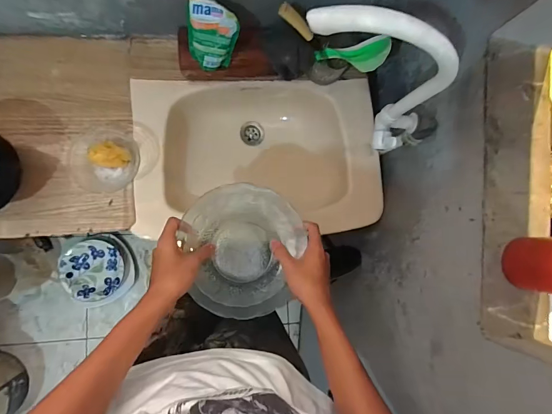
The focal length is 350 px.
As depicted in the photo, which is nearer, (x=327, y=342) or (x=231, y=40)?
(x=327, y=342)

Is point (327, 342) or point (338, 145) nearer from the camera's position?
point (327, 342)

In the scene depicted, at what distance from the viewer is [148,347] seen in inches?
22.91

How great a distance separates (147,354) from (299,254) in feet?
0.959

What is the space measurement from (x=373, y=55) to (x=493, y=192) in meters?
0.323

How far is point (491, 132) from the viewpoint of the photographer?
470 millimetres

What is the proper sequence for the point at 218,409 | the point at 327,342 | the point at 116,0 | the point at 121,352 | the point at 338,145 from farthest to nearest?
1. the point at 338,145
2. the point at 116,0
3. the point at 327,342
4. the point at 121,352
5. the point at 218,409

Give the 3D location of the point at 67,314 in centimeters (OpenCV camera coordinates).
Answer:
(-84.8, 43.6, 145.1)

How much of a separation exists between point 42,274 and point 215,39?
4.023 ft

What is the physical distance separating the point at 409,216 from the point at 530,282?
23.7 cm

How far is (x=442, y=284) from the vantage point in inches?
20.95

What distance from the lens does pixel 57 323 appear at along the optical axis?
144.4 centimetres

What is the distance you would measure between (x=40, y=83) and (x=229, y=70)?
365mm

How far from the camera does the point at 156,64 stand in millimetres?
709

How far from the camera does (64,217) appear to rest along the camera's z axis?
0.677 m

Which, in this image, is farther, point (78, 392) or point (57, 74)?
point (57, 74)

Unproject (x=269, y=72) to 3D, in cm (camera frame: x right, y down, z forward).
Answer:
(-1.4, -28.2, 73.2)

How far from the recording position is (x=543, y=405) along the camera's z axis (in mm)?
344

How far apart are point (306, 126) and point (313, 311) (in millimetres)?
477

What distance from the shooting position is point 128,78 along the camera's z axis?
27.79 inches

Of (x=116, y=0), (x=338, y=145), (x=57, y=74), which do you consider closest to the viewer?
(x=116, y=0)

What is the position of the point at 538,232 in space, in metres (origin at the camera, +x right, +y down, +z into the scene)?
(0.358, 0.035, 0.472)

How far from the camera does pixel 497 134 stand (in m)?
0.468
